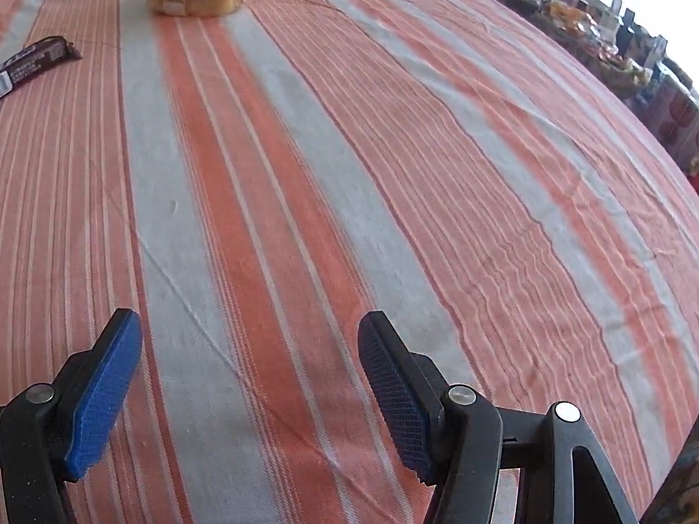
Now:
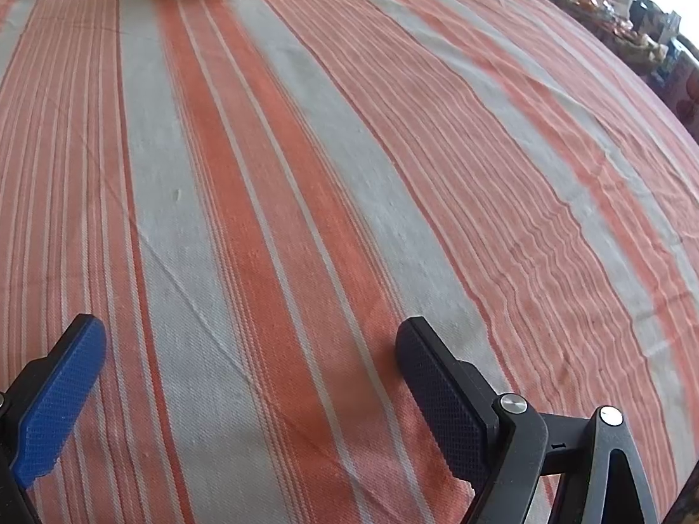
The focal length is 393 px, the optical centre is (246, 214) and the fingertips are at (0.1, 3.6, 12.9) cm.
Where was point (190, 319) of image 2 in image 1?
[185, 319]
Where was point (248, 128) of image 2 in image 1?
[241, 146]
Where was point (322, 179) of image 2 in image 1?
[308, 195]
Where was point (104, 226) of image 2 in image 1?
[105, 232]
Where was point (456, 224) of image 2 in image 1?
[431, 238]
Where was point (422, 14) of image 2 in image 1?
[408, 39]
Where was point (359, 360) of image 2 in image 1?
[339, 357]
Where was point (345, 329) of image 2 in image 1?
[326, 330]
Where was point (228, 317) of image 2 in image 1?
[220, 318]
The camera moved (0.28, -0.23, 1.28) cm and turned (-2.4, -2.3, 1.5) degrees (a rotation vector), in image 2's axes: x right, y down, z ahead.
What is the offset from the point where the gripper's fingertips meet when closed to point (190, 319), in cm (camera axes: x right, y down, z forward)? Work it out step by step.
Same point in image 1: (185, 319)
Lens distortion: small
With the camera's turn undone = (185, 319) rotated by (2.4, 2.3, -1.5) degrees = (204, 302)
Shift in y = 302 - 319 = -17 px
Pixels from centre = 302 - 214 = 88 px
Depth = (focal length × move down - pixels from centre × move ahead) / shift = (393 × (-0.23) - 88 × 1.28) / (-17) = (-90.39 - 112.64) / (-17) = -203.03 / (-17) = 11.9 cm
Right of the camera = (x - centre x) × depth / focal length = (190 - 246) × 11.9 / 393 = -1.7 cm
Down from the camera = (y - centre y) × depth / focal length = (319 - 214) × 11.9 / 393 = 3.2 cm
Offset = (right, down, depth) - fingertips = (-1.7, 3.2, 11.9) - (0.1, 3.6, 12.9) = (-1.8, -0.4, -1.0) cm
Would closing now pinch that exact spot? yes
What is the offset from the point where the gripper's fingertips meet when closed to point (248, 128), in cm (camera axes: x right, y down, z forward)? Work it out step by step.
Same point in image 1: (241, 146)
Lens distortion: small
With the camera's turn undone = (241, 146) rotated by (2.4, 2.3, -1.5) degrees = (255, 129)
Shift in x = 255 - 248 = 7 px, too small to triangulate
Depth ≈ 17.3 cm
Right of the camera = (x - centre x) × depth / focal length = (248 - 246) × 17.3 / 393 = 0.1 cm
Down from the camera = (y - centre y) × depth / focal length = (128 - 214) × 17.3 / 393 = -3.8 cm
Offset = (right, down, depth) - fingertips = (0.1, -3.8, 17.3) - (0.1, 3.6, 12.9) = (0.0, -7.4, 4.4) cm
Would closing now pinch that exact spot? no
